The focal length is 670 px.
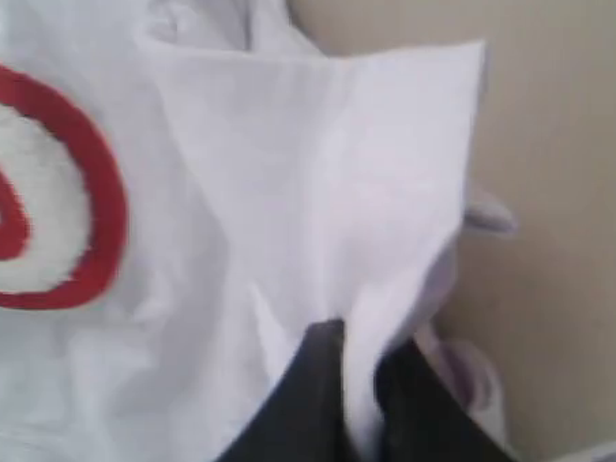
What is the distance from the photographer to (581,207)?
6.25 inches

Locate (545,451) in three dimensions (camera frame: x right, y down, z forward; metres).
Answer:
(0.071, 0.066, 0.202)

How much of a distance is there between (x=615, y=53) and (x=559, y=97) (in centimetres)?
1.5

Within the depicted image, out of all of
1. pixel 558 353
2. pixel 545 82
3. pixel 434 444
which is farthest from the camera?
pixel 558 353

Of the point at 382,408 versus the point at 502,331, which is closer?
the point at 382,408

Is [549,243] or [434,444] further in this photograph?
[549,243]

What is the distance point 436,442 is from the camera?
0.079 meters

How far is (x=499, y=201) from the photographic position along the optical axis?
0.554 ft

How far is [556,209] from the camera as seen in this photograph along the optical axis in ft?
0.529

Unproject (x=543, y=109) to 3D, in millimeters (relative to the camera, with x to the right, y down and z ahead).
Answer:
(55, -28, 153)

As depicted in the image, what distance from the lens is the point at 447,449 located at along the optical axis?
77mm

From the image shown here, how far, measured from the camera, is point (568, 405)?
0.188m

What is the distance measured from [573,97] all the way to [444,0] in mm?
37

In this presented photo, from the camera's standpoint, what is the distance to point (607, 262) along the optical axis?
163mm

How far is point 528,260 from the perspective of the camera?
17.2 centimetres

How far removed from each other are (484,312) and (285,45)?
0.091 metres

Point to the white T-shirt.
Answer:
(323, 196)

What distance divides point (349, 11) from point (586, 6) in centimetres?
5.5
